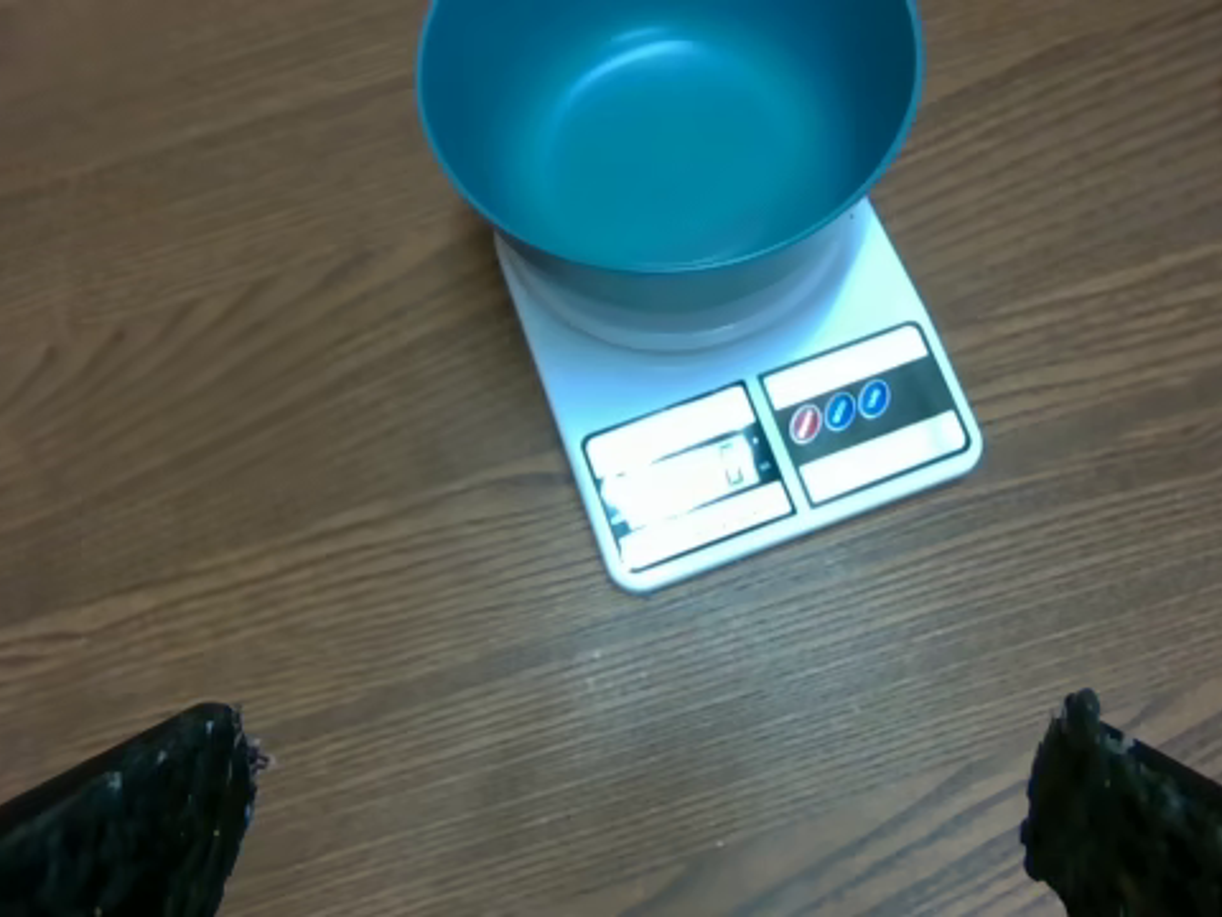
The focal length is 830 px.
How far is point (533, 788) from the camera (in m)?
0.300
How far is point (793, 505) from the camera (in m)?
0.311
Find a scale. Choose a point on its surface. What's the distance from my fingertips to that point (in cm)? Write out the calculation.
Where the fingertips would meet: pixel (646, 752), depth: about 9.5 cm
Scale: pixel (762, 411), depth: about 31.8 cm
Forward = object depth - fingertip depth = 31.8 - 9.5 = 22.3 cm
Right of the fingertips: about 4.2 cm
Down from the fingertips: about -5.2 cm
Total distance = sqrt(forward^2 + right^2 + down^2) = sqrt(22.3^2 + 4.2^2 + (-5.2)^2) = 23.3 cm
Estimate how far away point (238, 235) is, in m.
0.377
